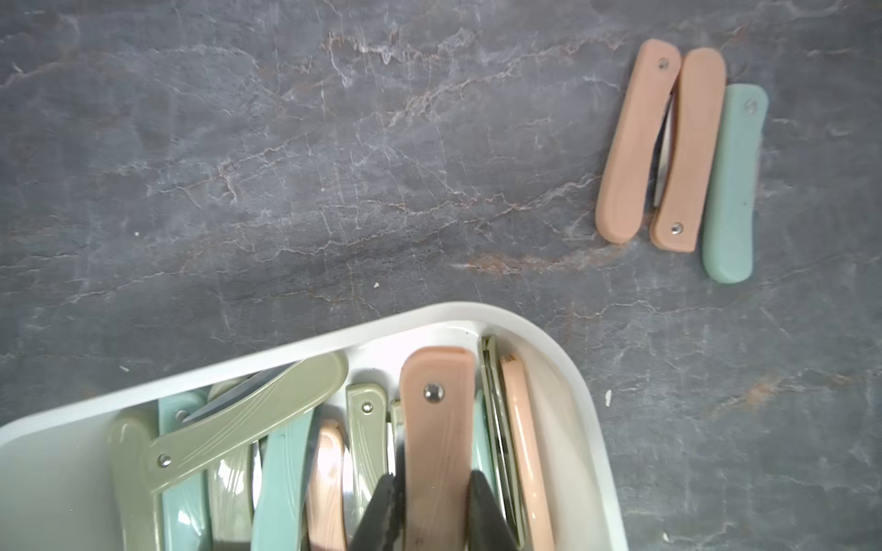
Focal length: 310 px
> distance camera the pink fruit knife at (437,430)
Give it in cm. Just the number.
8.3
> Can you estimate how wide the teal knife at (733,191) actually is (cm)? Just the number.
2.3
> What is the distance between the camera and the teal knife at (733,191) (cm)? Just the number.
16.4
